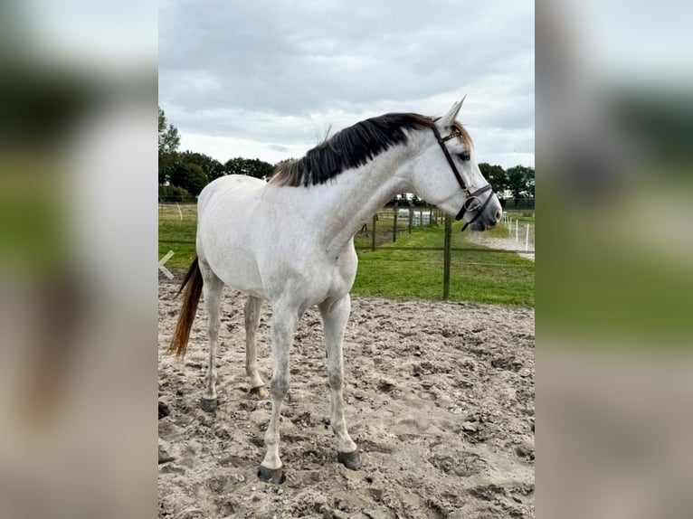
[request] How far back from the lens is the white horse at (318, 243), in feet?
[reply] Approximately 8.5 feet.
